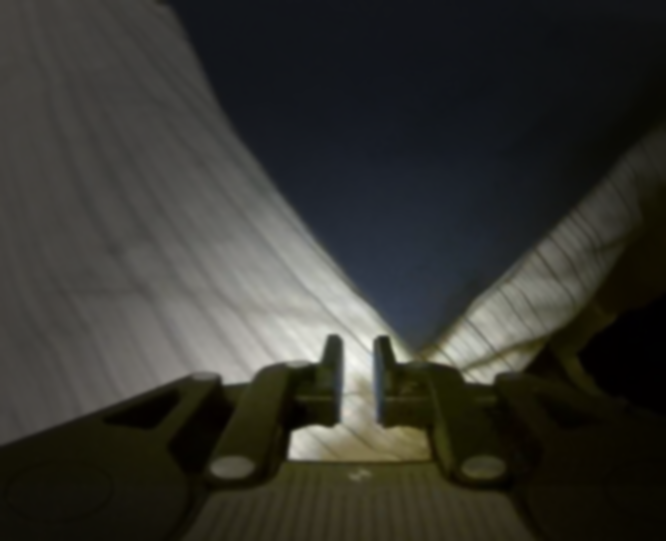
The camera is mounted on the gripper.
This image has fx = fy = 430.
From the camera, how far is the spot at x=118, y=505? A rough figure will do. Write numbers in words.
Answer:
Two inches.
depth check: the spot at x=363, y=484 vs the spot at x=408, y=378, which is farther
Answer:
The spot at x=408, y=378.
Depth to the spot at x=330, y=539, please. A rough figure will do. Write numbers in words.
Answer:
Two inches.
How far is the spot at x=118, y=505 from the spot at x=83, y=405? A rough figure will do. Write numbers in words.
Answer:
Eight inches.
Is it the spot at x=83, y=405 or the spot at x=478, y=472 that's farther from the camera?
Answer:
The spot at x=83, y=405.
